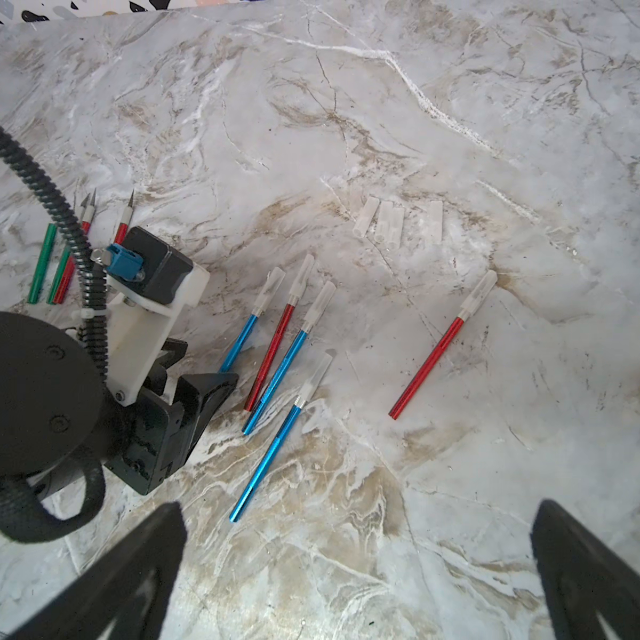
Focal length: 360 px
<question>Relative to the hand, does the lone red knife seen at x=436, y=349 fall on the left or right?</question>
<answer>Easy: right.</answer>
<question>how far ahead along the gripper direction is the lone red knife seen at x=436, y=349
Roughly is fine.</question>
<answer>19 cm.</answer>
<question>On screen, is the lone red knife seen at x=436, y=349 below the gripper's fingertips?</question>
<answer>No.</answer>
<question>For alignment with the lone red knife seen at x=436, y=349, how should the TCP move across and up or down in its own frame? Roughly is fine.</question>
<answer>You'd move 6 cm to the right and 6 cm down.</answer>
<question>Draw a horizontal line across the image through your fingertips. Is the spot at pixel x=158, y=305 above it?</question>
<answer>Yes.</answer>
